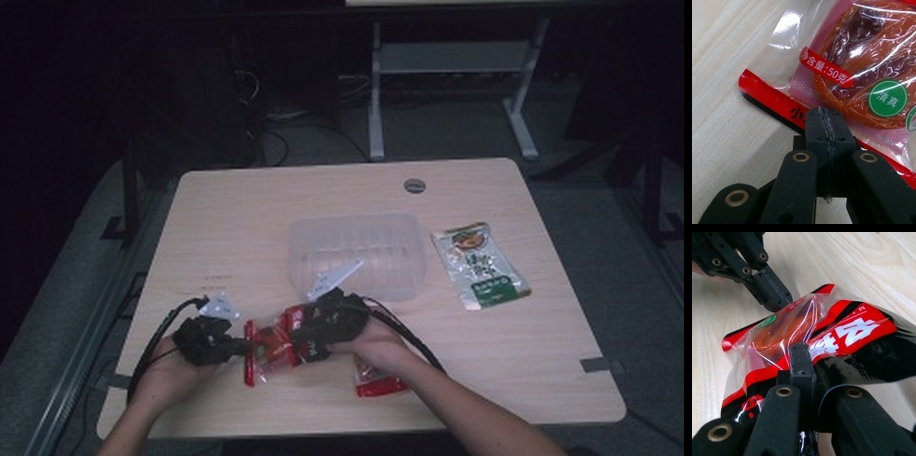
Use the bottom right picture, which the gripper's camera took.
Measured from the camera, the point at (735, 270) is 6.1 inches away.
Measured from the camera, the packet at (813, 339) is 3.8 inches away.
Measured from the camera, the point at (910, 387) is 5.3 inches away.
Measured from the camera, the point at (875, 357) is 3.2 inches away.
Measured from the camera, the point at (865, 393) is 2.8 inches away.
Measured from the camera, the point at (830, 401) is 2.9 inches away.
